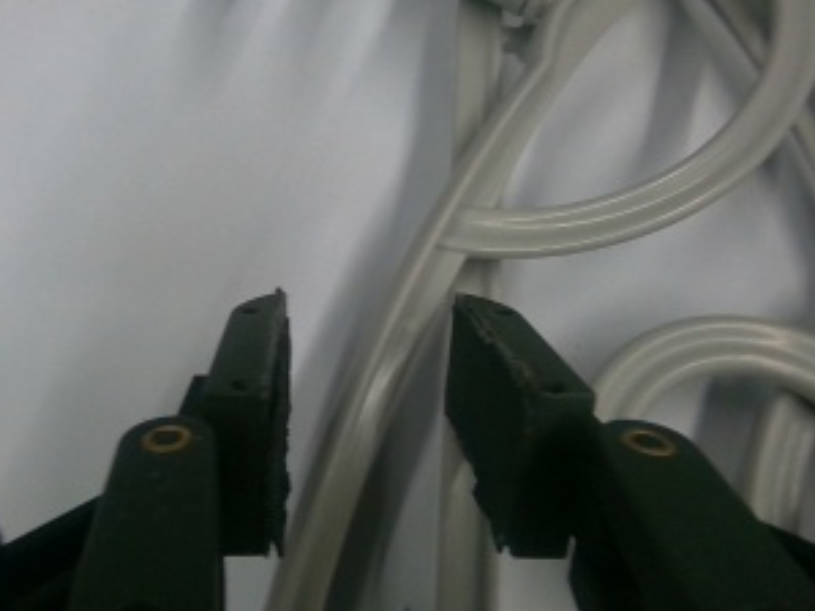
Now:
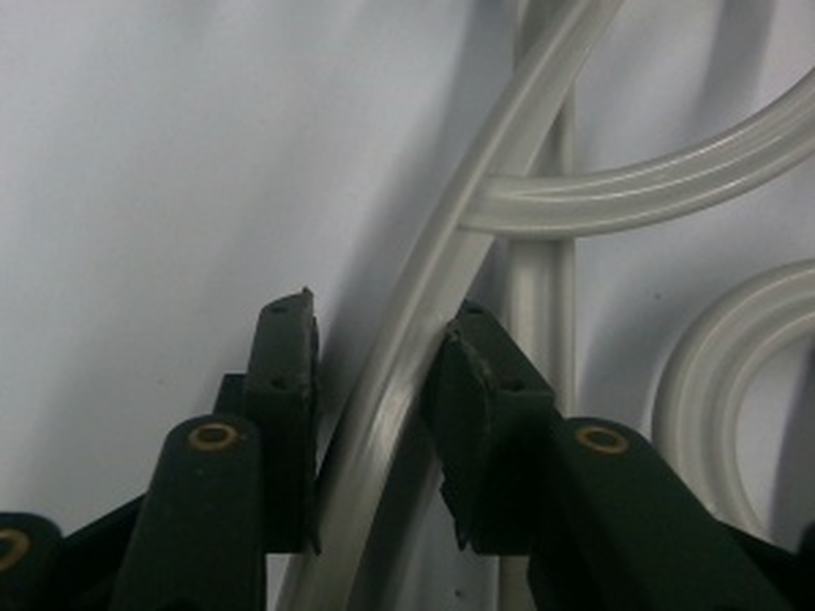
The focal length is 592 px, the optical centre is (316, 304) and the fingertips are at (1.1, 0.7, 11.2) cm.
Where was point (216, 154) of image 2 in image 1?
[214, 196]
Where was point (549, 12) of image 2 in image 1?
[510, 80]
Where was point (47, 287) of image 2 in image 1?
[47, 304]
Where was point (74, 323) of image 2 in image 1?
[70, 338]
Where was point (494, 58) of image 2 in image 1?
[441, 133]
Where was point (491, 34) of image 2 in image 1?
[440, 113]
